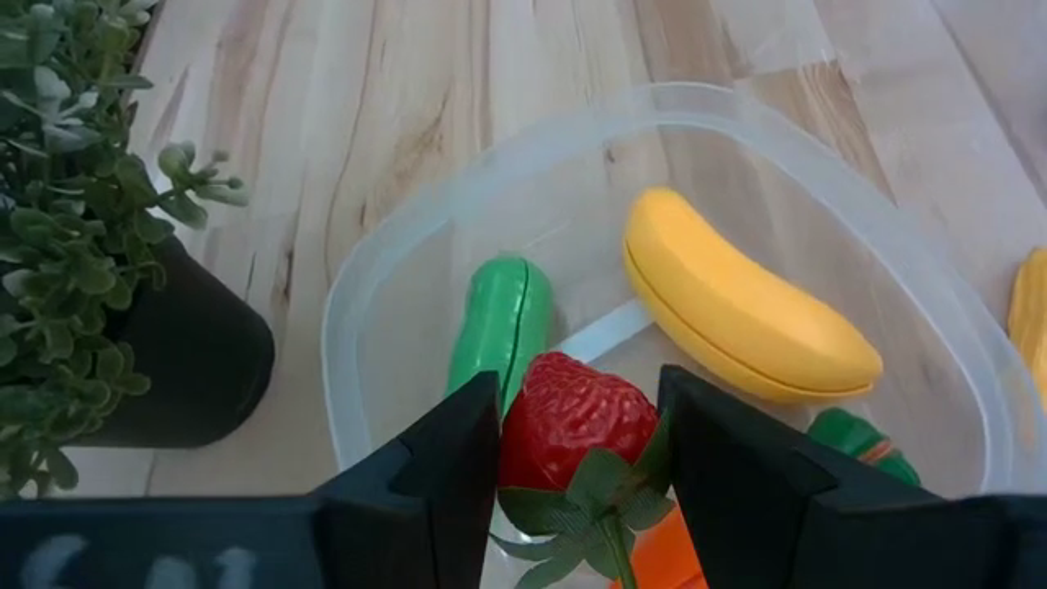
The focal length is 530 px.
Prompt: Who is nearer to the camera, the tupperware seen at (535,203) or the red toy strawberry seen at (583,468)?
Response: red toy strawberry

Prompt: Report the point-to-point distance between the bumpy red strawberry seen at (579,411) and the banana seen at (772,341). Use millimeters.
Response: 83

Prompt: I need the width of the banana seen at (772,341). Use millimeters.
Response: 35

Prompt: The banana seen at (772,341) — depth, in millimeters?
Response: 153

